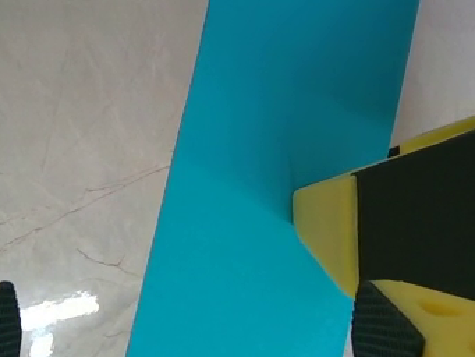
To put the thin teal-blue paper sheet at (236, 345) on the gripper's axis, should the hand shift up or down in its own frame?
down

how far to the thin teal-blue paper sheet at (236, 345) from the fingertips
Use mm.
119

